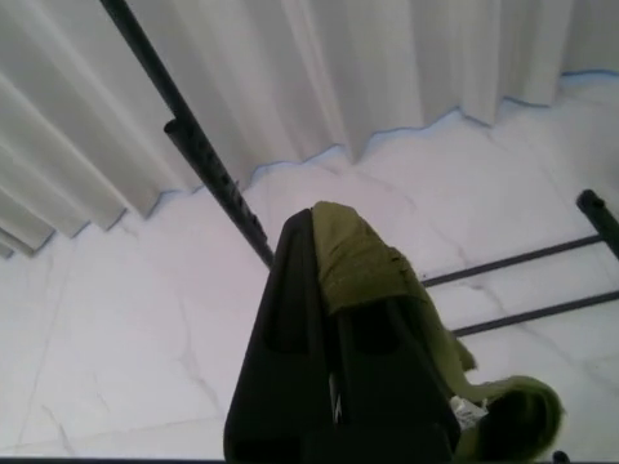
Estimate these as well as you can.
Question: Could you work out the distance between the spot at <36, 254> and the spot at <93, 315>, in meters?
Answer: 0.488 meters.

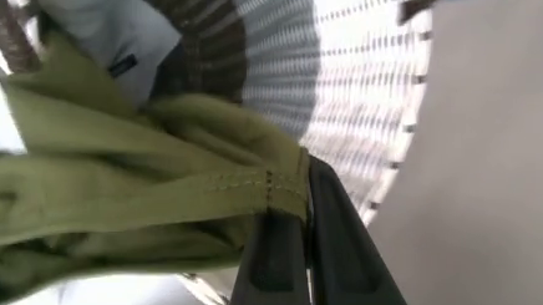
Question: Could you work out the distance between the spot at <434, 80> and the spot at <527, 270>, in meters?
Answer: 0.478 meters.

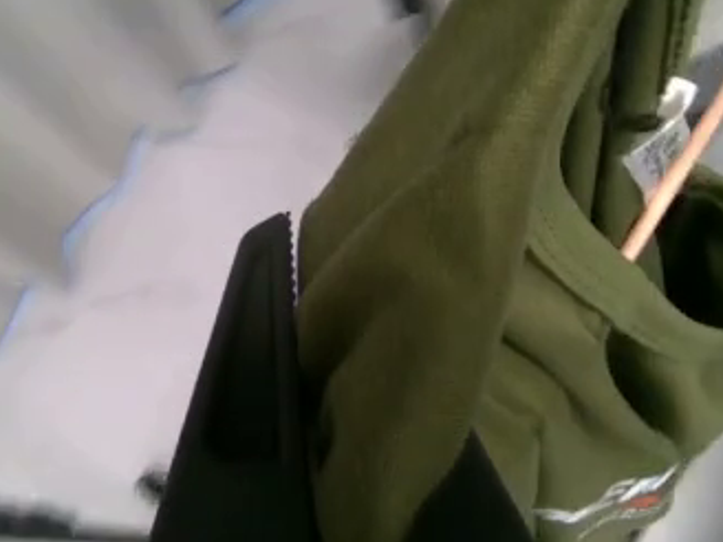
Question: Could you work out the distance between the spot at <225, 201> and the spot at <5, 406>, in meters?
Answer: 0.594 meters.

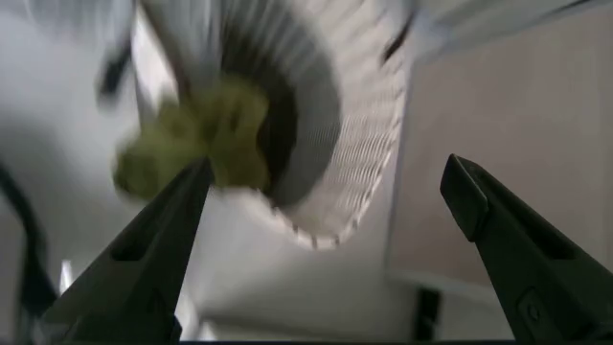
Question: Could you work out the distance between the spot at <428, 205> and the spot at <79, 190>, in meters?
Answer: 0.913 meters.

